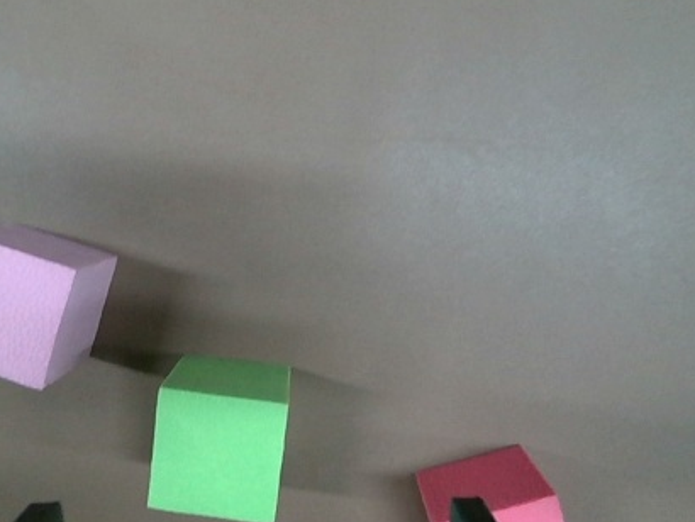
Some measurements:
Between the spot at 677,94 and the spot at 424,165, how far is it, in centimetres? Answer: Approx. 13.1cm
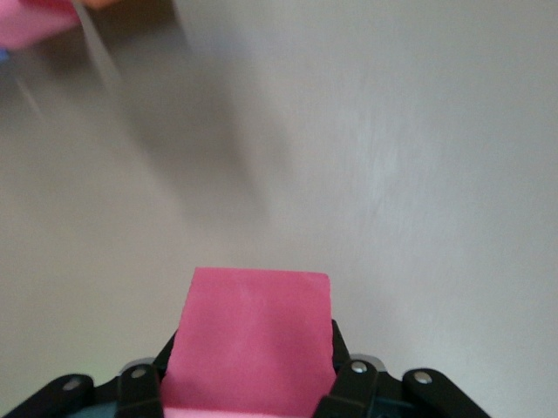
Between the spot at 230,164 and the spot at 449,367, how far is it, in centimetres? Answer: Approx. 31.9cm
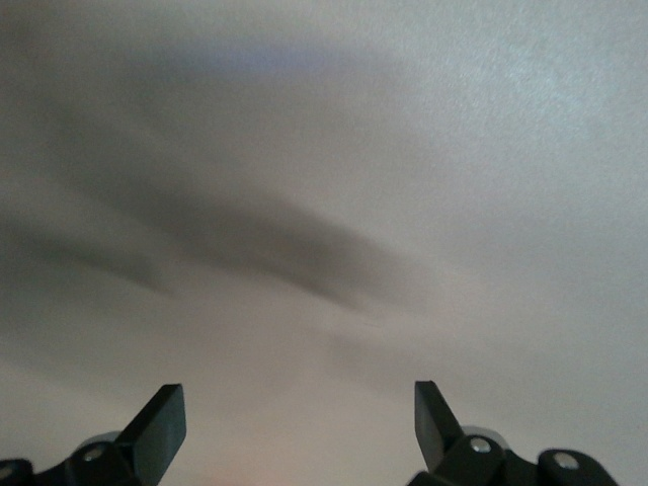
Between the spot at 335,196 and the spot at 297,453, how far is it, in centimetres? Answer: Approx. 19.4cm
